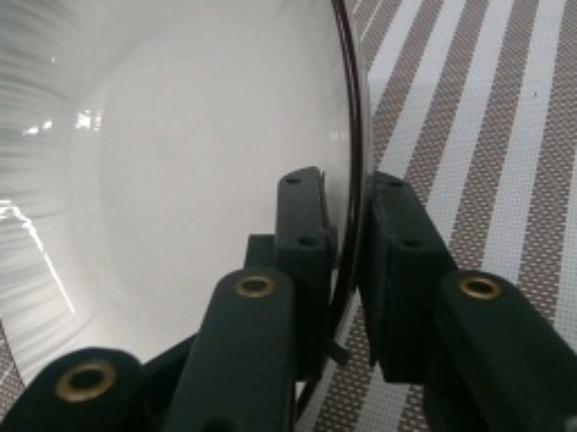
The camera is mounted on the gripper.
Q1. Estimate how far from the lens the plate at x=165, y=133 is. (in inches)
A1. 6.4 inches

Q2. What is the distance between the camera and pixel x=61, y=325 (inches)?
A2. 7.0 inches

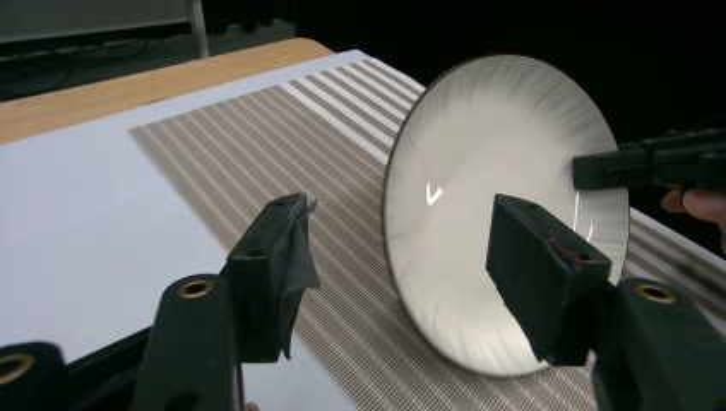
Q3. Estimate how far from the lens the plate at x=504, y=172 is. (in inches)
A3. 9.5 inches

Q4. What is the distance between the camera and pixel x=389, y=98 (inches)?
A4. 15.9 inches

